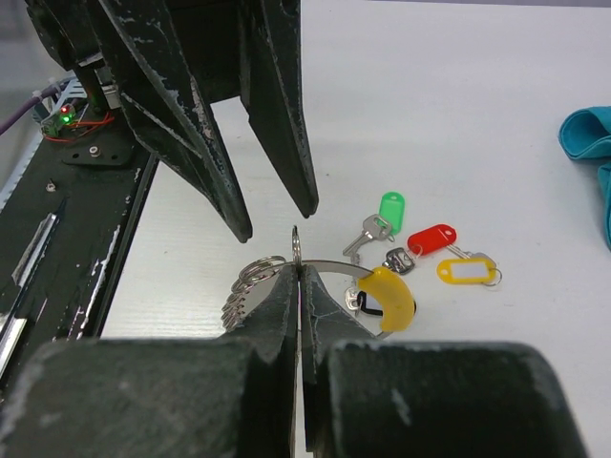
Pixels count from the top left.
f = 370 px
Operator: Figure out the distance from the fingertips to the yellow-tagged key at column 472, row 271. I need it in centimetres. Reply in plain English.
Robot: Distance from the claw tips to the yellow-tagged key at column 472, row 271 is estimated at 21.8 cm.
Operator: Is the red-tagged key at column 440, row 236 to the gripper's left or to its right? Reply in plain English.
Robot: Aligning the TCP with the red-tagged key at column 440, row 236 requires a shift to the right.
Operator: What's the forward offset of the red-tagged key at column 440, row 236 from the fingertips along the tool axis (centimetres)? Reply in plain English.
Robot: The fingertips would draw even with the red-tagged key at column 440, row 236 after a forward move of 12.3 cm.
Operator: how far r the fingers from the green-tagged key at column 393, row 202
I need it in centimetres. Reply in plain English.
Robot: Right now, the green-tagged key at column 393, row 202 is 22.3 cm from the gripper tips.
